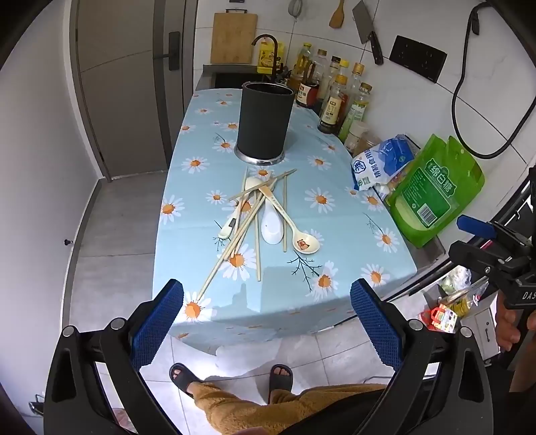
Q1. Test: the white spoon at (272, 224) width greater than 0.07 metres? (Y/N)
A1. N.

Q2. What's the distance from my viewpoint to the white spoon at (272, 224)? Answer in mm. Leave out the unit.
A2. 329

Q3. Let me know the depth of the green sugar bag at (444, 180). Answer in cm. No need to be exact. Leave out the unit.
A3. 29

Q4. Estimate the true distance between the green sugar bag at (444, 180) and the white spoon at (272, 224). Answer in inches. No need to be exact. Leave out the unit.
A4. 14

